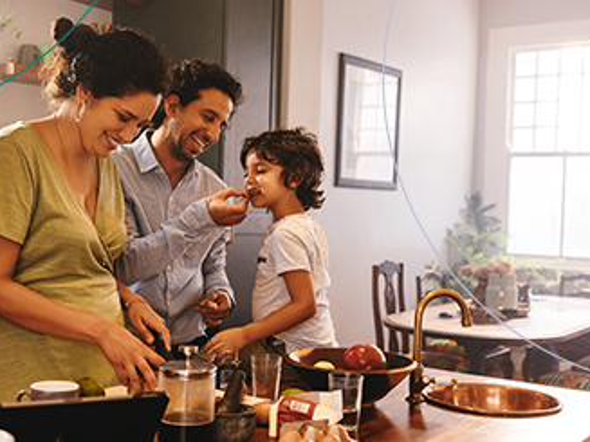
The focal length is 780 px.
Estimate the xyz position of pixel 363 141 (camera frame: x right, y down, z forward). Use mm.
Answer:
(235, -272, 2676)

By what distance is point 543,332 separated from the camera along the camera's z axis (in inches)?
58.9

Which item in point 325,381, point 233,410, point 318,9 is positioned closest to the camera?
point 233,410

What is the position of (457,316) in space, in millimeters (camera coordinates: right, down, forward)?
(540, 318, 2593)

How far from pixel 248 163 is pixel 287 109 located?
83 centimetres

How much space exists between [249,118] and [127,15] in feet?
1.71

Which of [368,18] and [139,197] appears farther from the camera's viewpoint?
[368,18]

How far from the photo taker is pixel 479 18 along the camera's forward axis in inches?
54.1

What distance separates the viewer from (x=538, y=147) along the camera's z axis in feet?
4.37

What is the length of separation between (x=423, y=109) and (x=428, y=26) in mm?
165

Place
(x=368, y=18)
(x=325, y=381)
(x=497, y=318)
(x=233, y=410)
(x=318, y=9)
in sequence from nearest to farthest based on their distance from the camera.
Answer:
(x=233, y=410)
(x=325, y=381)
(x=497, y=318)
(x=368, y=18)
(x=318, y=9)

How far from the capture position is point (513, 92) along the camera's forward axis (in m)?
1.38

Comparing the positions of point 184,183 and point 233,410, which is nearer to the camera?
point 233,410

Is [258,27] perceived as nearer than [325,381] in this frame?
No

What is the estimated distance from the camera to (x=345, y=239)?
280 centimetres

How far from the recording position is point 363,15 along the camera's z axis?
2.23m

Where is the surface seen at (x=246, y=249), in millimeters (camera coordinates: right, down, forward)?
(-160, 95, 2575)

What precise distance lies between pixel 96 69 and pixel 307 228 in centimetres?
68

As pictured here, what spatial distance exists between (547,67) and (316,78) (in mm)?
1439

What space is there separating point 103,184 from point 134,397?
1.79 feet

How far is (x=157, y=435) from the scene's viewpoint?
1021 mm

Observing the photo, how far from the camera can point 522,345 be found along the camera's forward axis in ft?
5.42

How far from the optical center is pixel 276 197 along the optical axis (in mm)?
1821
